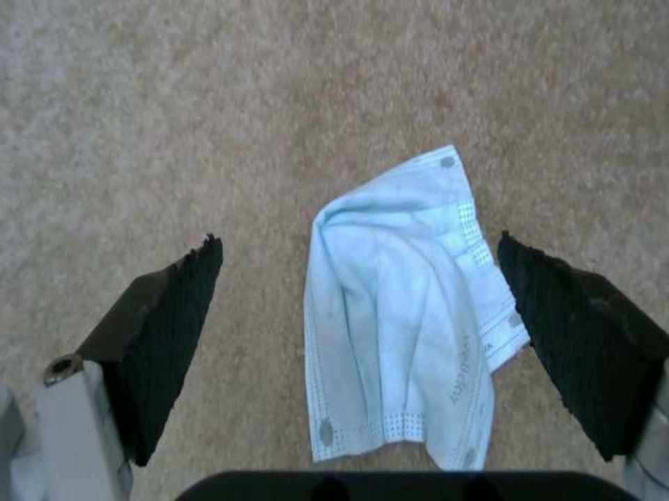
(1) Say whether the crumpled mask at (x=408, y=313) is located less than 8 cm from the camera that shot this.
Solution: nope
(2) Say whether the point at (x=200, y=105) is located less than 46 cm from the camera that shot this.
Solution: yep
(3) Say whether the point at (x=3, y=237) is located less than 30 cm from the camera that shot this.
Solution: yep
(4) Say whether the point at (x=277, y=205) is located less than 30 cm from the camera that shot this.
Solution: yep
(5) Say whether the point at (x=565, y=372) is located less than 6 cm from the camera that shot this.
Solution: nope
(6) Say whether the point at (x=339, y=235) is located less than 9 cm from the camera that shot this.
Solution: nope
